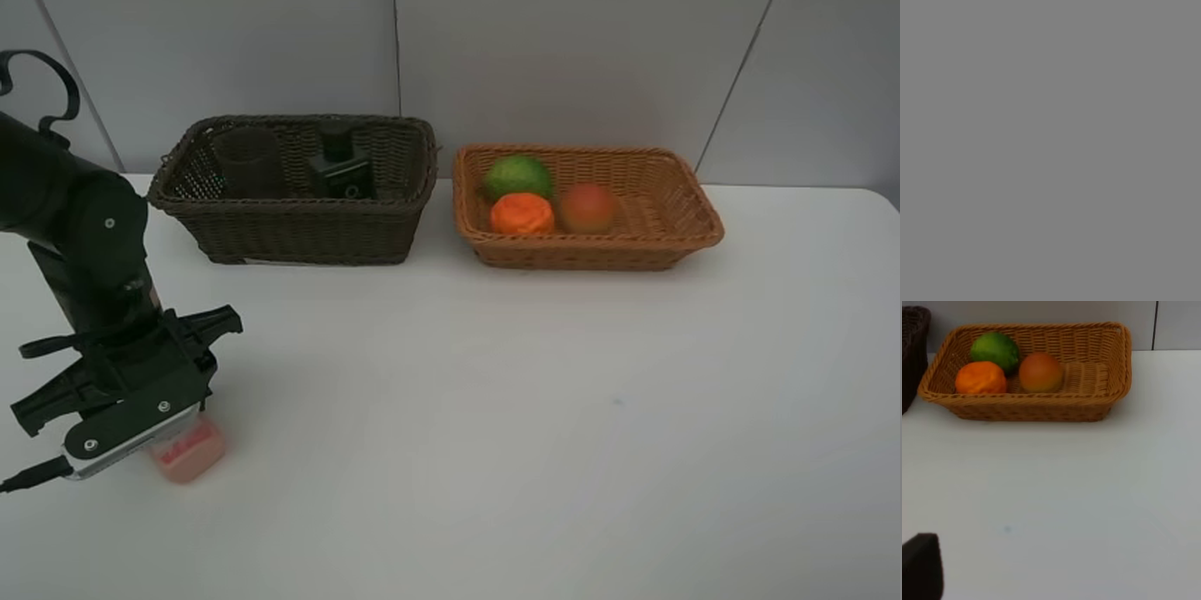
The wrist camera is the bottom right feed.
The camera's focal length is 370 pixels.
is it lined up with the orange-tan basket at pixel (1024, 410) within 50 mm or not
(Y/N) N.
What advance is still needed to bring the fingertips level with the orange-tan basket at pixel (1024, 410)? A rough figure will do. 41 cm.
